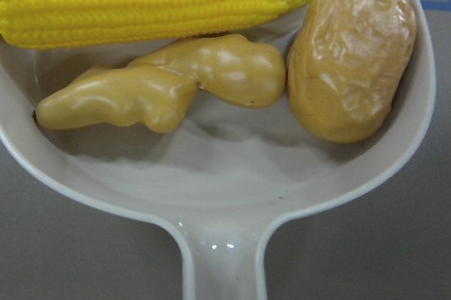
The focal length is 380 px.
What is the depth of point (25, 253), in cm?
26.1
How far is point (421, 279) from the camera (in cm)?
25.0
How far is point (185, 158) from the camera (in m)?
0.20
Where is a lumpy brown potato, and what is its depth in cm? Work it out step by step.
Pixel: (352, 48)
Edge pixels: (299, 33), (403, 72)
Span in pixels = sqrt((403 - 299)^2 + (72 - 33)^2) = 111 px
Actual span ≈ 5.0 cm
Depth = focal length * actual span / span in pixels = 380 * 5.0 / 111 = 17.1 cm
